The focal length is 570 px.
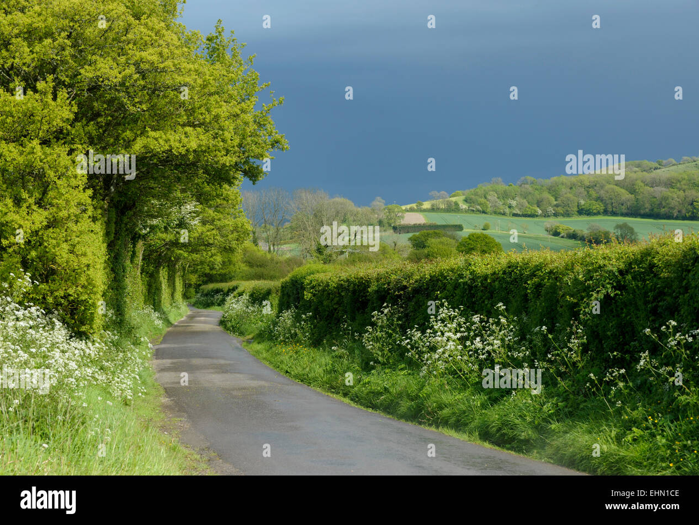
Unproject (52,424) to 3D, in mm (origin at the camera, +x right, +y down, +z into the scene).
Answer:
(-3685, 2003, 7076)

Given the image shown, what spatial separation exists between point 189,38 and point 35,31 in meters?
7.89

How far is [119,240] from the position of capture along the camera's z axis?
2132cm

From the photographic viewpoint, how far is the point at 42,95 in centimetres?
1439

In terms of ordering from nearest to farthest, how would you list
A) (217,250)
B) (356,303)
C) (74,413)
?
(74,413)
(356,303)
(217,250)

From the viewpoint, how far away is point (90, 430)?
712 cm

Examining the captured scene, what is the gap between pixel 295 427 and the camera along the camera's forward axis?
10.1 metres

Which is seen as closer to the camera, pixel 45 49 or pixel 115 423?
pixel 115 423

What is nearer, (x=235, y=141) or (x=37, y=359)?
(x=37, y=359)

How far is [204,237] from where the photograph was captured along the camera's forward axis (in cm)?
4676

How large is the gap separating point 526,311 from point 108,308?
1405cm

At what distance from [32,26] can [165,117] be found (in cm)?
418

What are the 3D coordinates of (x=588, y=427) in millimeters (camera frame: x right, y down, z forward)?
(3315, 2289, 7897)

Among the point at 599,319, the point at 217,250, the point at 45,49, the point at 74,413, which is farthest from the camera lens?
the point at 217,250

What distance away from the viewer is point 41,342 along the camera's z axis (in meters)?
9.55

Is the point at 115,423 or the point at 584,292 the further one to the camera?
the point at 584,292

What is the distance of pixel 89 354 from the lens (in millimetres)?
11448

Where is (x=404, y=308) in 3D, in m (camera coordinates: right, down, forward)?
(1.47, 1.21, 15.09)

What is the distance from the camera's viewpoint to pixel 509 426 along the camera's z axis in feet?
29.7

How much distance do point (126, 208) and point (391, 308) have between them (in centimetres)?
1254

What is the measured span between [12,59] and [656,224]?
61006 millimetres

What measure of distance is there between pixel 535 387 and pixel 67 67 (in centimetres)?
1394

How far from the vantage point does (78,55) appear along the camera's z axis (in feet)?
50.2
